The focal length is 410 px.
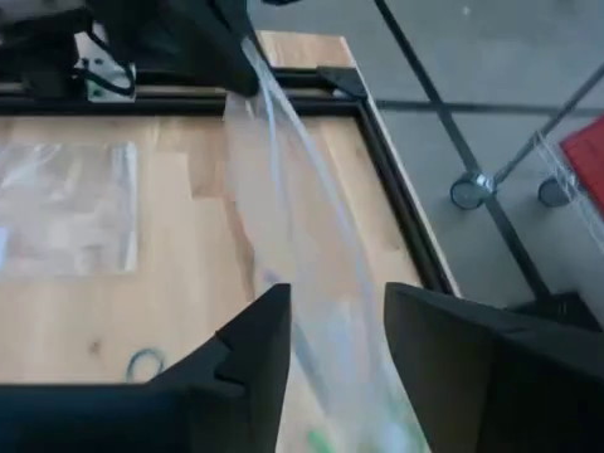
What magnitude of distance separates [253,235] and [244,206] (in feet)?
0.123

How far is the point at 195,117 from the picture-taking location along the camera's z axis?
497 millimetres

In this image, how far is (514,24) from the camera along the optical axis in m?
2.528

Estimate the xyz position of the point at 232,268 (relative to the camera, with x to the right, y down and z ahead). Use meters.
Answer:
(-0.068, 0.041, 0.399)

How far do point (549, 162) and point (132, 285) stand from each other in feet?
4.193

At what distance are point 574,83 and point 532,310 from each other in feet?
7.236

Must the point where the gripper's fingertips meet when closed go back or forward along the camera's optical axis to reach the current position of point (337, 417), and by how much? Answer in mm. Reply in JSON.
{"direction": "forward", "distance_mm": 237}

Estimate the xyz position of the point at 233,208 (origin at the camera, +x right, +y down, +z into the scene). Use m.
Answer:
(-0.074, -0.019, 0.438)

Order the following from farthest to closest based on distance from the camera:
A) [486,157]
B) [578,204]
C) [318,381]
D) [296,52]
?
[486,157] > [578,204] > [296,52] > [318,381]

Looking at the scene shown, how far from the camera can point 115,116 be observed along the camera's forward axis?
469mm

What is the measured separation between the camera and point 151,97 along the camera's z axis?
47.6cm

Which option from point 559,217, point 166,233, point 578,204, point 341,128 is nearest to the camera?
point 166,233

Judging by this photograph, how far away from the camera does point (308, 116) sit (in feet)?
1.784

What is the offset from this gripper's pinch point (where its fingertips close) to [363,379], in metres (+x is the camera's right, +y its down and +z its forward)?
(0.046, 0.119, 0.259)

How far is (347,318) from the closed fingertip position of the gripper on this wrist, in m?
0.300

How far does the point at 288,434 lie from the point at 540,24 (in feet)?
10.200

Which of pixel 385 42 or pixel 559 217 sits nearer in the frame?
pixel 559 217

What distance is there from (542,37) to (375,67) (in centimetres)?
134.5

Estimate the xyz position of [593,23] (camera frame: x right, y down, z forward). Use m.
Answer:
(1.981, -1.383, 2.781)

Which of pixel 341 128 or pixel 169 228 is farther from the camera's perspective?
pixel 341 128

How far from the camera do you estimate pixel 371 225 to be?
46.8 cm

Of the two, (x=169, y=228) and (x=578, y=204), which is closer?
(x=169, y=228)

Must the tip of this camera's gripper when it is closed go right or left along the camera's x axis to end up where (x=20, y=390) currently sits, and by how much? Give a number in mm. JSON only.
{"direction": "left", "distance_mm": 34}

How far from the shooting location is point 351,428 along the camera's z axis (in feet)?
1.125

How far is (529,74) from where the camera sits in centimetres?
222.8

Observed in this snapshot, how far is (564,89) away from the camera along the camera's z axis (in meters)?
2.209

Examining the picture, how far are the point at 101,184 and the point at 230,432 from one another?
0.425 meters
